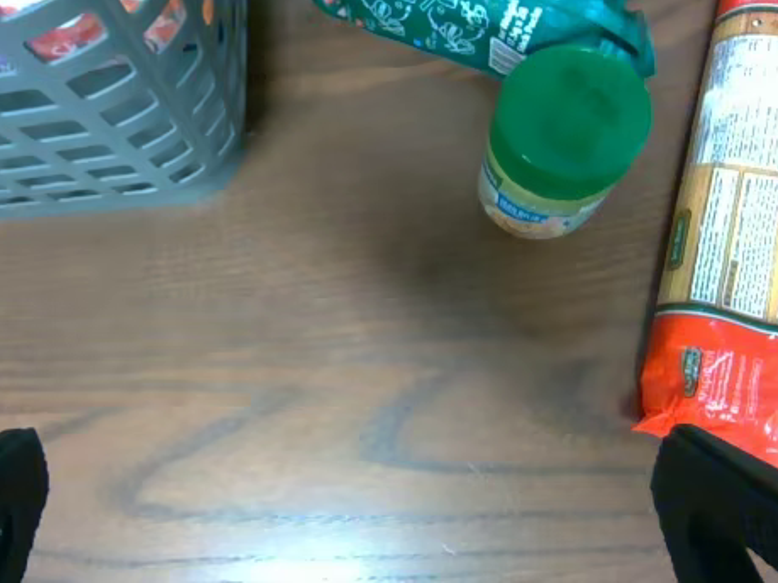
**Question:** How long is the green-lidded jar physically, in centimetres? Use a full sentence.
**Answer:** The real-world length of the green-lidded jar comes to approximately 9.2 centimetres.

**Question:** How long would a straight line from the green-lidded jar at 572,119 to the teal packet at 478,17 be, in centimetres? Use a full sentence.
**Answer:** The real-world distance between the green-lidded jar at 572,119 and the teal packet at 478,17 is approximately 8.9 centimetres.

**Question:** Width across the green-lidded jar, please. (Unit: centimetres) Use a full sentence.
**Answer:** The estimated width of the green-lidded jar is 6.0 centimetres.

